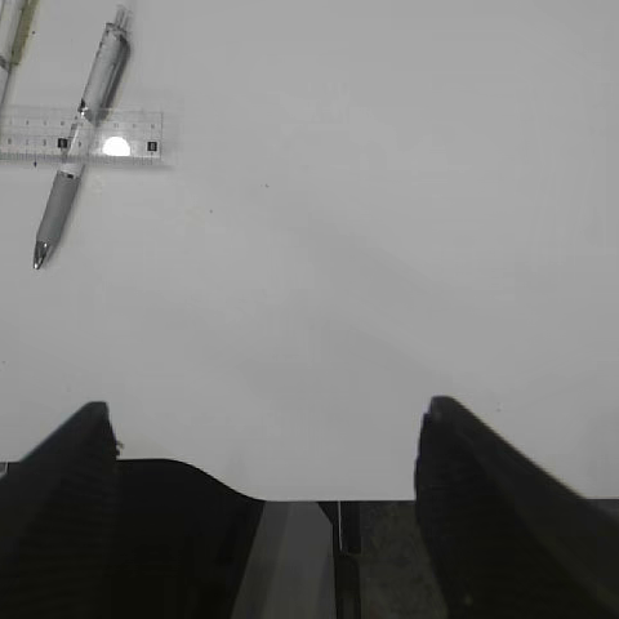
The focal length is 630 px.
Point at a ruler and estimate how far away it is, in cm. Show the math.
Position in the image: (32, 134)
Opposite edges: (21, 160), (22, 106)
Size in pixels = √((22 − 21)² + (160 − 106)²) = 54 px
Actual size ≈ 2.9 cm
Distance from the camera = focal length × actual size ÷ size in pixels = 630 × 2.9 ÷ 54 = 33.8 cm
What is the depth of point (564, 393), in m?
0.327
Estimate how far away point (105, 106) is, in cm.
34.9
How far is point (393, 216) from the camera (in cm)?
33.5
